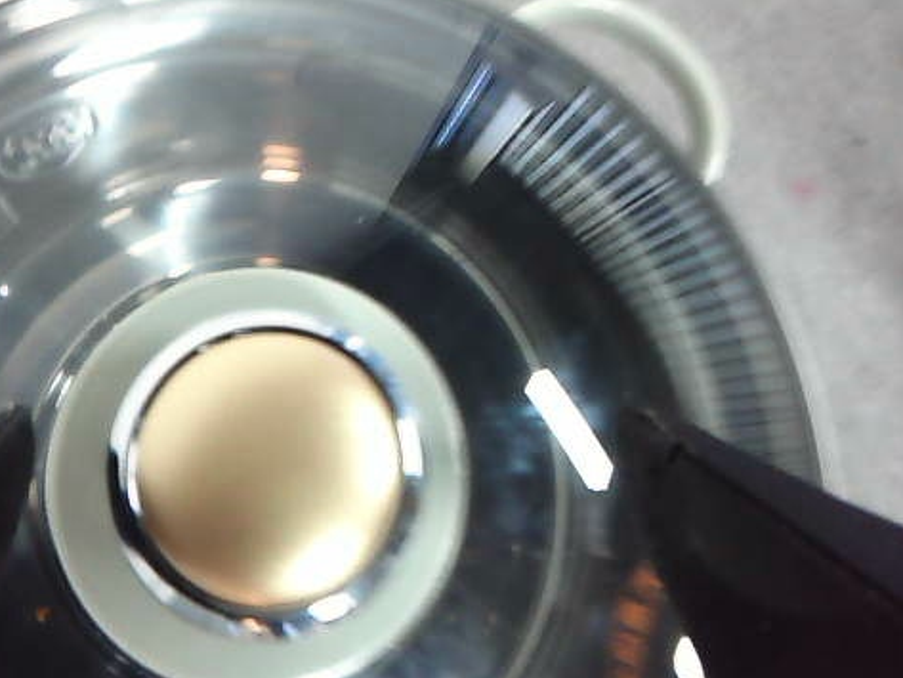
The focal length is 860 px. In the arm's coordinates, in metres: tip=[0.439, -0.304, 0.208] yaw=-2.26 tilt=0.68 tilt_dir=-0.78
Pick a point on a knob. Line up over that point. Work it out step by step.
Knob: pixel (256, 474)
Going straight down, the gripper lands at: (327, 430)
Error right in the picture ≈ -0.011 m
Error up in the picture ≈ -0.007 m
Picture right, in the arm's axes = (cos(yaw), sin(yaw)) = (cos(-2.26), sin(-2.26)) = (-0.636, -0.772)
Picture up, in the arm's axes = (-sin(yaw), cos(yaw)) = (0.772, -0.636)
Move = error right × picture right + error up × picture up = -0.011 × (-0.636, -0.772) + (-0.007) × (0.772, -0.636) = (0.002, 0.013) m
Goal = tip + move = (0.439, -0.304) + (0.002, 0.013) = (0.441, -0.291) m
Length of the move = √(0.002² + 0.013²) = 0.013 m
Lined up before the move (within 0.02 m)? 0.013 < 0.02, so yes
